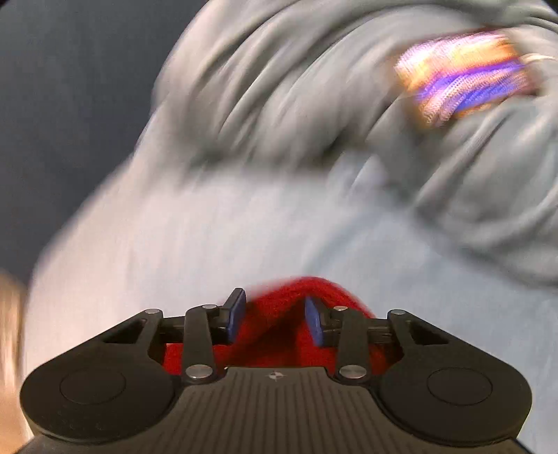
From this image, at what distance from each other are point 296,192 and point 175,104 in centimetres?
23.7

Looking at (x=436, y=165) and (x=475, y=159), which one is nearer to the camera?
(x=475, y=159)

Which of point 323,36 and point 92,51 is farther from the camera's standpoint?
point 92,51

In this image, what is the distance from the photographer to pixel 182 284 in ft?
1.29

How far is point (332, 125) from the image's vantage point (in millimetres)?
248

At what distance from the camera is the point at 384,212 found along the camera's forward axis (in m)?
0.30

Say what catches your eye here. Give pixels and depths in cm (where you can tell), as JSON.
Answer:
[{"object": "bed cover", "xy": [209, 227], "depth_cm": 45.1}, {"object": "striped colourful knit", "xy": [464, 73], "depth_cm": 13.9}, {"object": "crumpled grey-blue blanket", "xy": [314, 105], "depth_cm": 24.4}, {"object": "red sweater", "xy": [272, 335]}]

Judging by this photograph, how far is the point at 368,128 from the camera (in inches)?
8.48

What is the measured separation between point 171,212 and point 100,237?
0.36 metres

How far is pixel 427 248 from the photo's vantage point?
0.825 feet

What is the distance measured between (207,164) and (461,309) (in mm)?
506

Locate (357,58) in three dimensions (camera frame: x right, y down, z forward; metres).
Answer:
(0.075, -0.167, 0.197)

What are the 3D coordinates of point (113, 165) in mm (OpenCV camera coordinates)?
(-707, -300, 931)

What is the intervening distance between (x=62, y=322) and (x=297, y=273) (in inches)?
27.78

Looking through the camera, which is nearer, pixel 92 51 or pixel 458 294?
pixel 458 294

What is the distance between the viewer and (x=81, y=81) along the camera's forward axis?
663mm

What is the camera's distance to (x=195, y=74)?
287mm

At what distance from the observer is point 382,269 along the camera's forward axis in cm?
26.7
